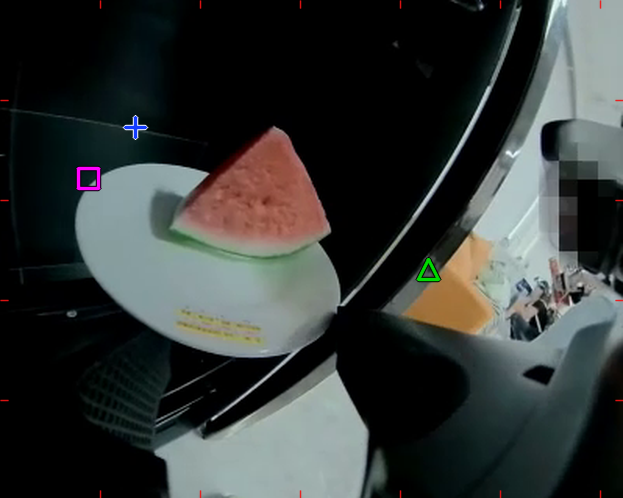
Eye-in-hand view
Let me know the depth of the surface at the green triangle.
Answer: Approx. 0.260 meters
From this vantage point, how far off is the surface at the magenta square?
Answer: Approx. 0.180 meters
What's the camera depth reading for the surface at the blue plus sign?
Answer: Approx. 0.195 meters
